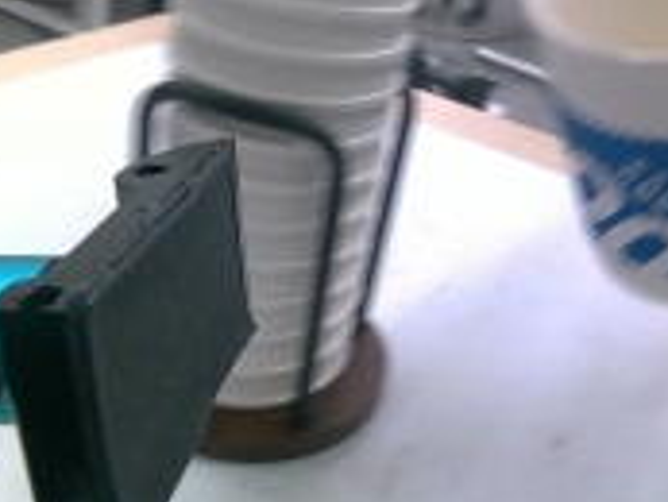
From the look of it, the spot at pixel x=210, y=364 is 0.096 m from the camera.
How much farther the spot at pixel x=500, y=167 is than the spot at pixel x=252, y=372 from the camera: 0.257 m.
The z-distance from the camera to the spot at pixel x=318, y=86 is 0.254 m.
